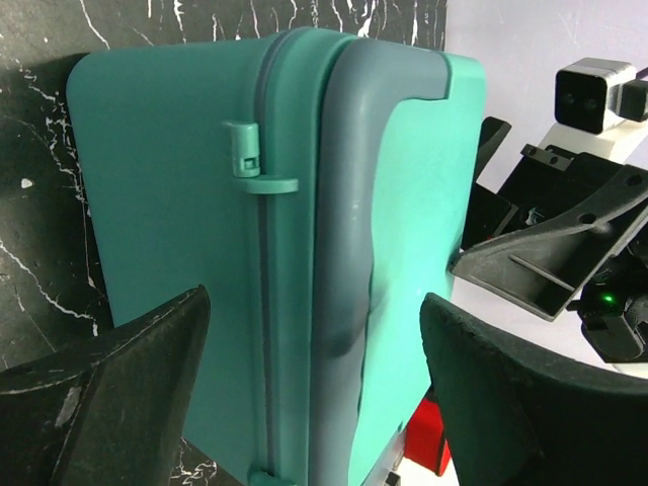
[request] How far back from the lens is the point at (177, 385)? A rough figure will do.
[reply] 11 centimeters.
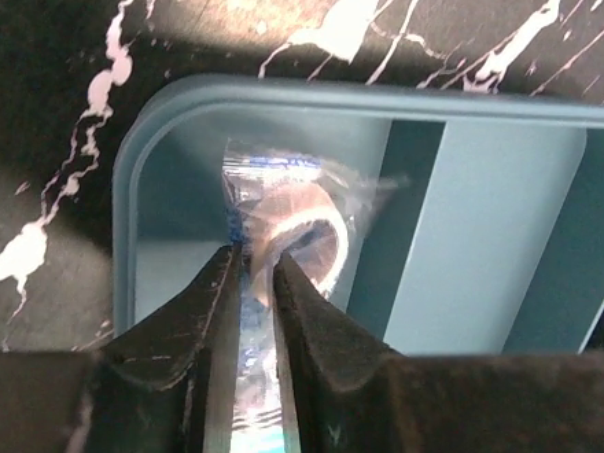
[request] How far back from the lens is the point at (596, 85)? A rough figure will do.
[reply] 17 centimeters.
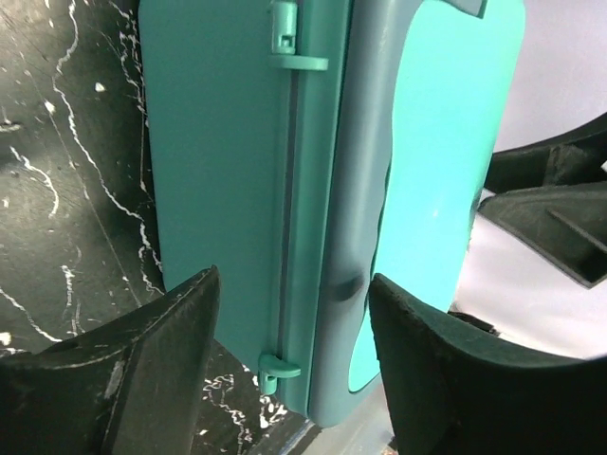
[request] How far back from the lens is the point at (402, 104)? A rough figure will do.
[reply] 13 centimeters.
